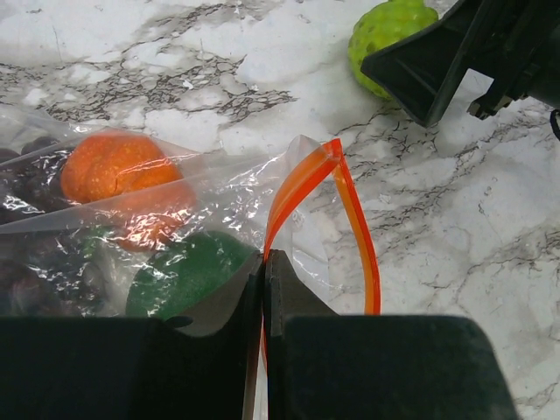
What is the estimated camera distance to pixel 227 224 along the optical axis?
26.6 centimetres

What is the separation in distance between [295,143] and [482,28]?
0.496ft

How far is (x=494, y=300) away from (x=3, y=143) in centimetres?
41.5

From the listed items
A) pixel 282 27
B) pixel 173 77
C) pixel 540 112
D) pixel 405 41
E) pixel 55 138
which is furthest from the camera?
pixel 540 112

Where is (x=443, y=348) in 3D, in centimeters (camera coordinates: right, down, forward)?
(1.5, 1.2, 3.1)

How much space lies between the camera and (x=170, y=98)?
0.275 metres

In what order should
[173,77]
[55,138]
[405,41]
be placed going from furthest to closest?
1. [173,77]
2. [55,138]
3. [405,41]

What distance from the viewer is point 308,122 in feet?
0.975

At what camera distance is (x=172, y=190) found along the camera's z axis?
0.815ft

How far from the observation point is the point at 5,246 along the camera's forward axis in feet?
0.731

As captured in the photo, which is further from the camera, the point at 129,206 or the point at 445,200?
the point at 445,200

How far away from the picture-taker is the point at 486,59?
8.43 inches

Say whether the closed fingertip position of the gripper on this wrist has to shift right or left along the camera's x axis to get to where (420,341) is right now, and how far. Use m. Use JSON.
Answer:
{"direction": "right", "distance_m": 0.020}

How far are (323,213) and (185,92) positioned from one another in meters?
0.150

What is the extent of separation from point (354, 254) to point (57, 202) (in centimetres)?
22.5

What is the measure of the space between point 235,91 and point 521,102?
0.295 m

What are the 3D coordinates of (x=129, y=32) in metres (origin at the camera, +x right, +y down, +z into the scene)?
(-0.125, -0.149, 0.277)

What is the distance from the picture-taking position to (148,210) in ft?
0.798

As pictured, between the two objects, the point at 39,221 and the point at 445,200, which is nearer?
the point at 39,221

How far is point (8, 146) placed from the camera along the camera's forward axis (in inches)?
9.56

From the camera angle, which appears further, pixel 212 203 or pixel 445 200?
pixel 445 200

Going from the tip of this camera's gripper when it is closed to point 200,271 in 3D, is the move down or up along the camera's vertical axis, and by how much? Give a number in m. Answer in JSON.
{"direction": "down", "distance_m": 0.022}

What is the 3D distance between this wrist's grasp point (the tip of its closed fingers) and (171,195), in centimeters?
12.8

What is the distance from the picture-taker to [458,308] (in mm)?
296

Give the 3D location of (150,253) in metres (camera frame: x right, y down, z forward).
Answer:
(-0.095, 0.027, 0.243)

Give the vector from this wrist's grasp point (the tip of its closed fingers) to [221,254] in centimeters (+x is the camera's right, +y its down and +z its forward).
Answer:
(-3.8, 1.1, 10.3)

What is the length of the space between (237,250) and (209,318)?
18.3 cm
